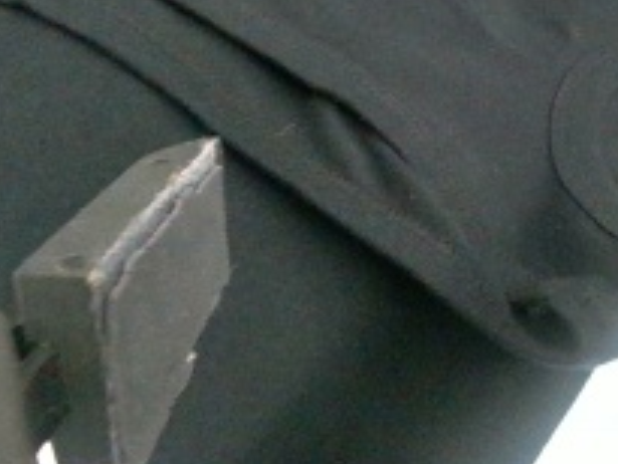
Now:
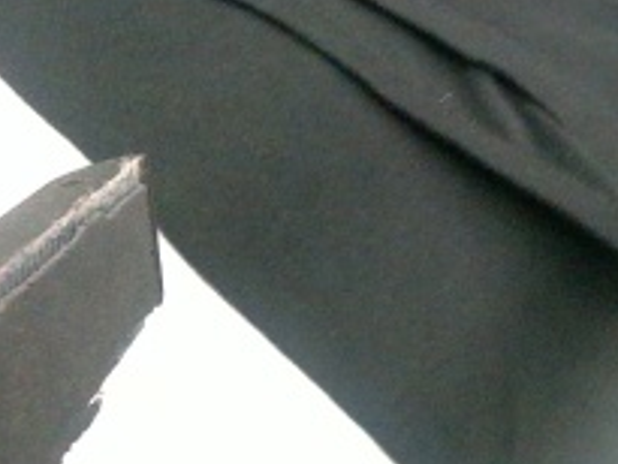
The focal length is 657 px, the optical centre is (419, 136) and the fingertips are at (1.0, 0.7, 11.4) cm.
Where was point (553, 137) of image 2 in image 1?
[397, 176]
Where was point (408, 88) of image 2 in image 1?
[243, 121]
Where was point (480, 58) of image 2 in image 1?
[324, 86]
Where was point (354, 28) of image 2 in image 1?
[184, 51]
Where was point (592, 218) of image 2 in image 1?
[432, 272]
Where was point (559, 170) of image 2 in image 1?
[400, 215]
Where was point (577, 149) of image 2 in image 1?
[422, 189]
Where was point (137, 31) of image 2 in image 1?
out of view
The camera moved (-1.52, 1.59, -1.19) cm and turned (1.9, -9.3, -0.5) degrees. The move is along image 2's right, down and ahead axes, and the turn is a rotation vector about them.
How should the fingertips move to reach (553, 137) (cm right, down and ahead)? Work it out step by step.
Same point in image 1: (397, 176)
Lens distortion: small
Corrected for the turn = (397, 176) rotated by (-1.9, 9.3, 0.5) degrees = (504, 199)
Disparity in y = 199 - 137 = 62 px
Pixels from centre = 199 - 136 = 63 px
Depth = (focal length * move down - pixels from centre * move ahead) / disparity = (657 * 1.59 - 63 * (-1.19)) / 62 = (1044.63 - (-74.97)) / 62 = 1119.6 / 62 = 18.1 cm
Right of the camera = (x - centre x) * depth / focal length = (553 - 419) * 18.1 / 657 = 3.7 cm
Down from the camera = (y - centre y) * depth / focal length = (137 - 136) * 18.1 / 657 = 0.0 cm
From the fingertips = (right, down, depth) - fingertips = (3.7, 0.0, 18.1) - (1.0, 0.7, 11.4) = (2.7, -0.7, 6.7) cm
Between the fingers? no
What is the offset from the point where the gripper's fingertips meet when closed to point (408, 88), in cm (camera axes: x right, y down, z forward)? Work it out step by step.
Same point in image 1: (243, 121)
Lens distortion: small
Corrected for the turn = (243, 121) rotated by (-1.9, 9.3, 0.5) degrees = (354, 142)
Disparity in x = 354 - 408 = -54 px
Pixels from centre = 354 - 419 = -65 px
Depth = (focal length * move right - pixels from centre * move ahead) / disparity = (657 * (-1.52) - (-65) * (-1.19)) / (-54) = (-998.64 - 77.35) / (-54) = -1075.99 / (-54) = 19.9 cm
Right of the camera = (x - centre x) * depth / focal length = (408 - 419) * 19.9 / 657 = -0.3 cm
Down from the camera = (y - centre y) * depth / focal length = (88 - 136) * 19.9 / 657 = -1.5 cm
From the fingertips = (right, down, depth) - fingertips = (-0.3, -1.5, 19.9) - (1.0, 0.7, 11.4) = (-1.3, -2.2, 8.5) cm
Between the fingers? no
